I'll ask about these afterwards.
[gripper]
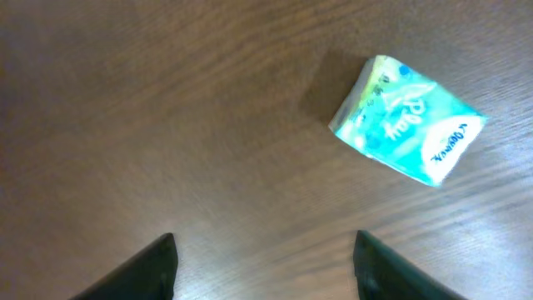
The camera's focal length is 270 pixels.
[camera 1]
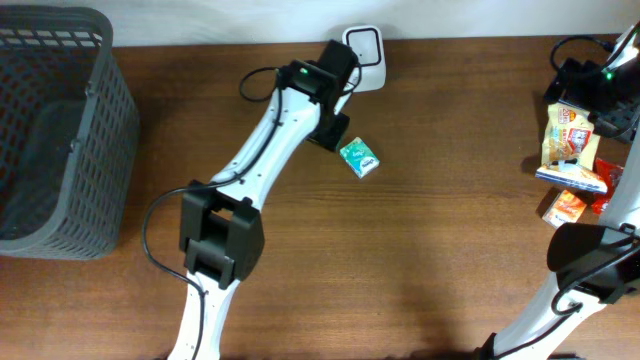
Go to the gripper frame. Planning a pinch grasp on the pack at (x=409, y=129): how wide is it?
Looks like 75 millimeters.

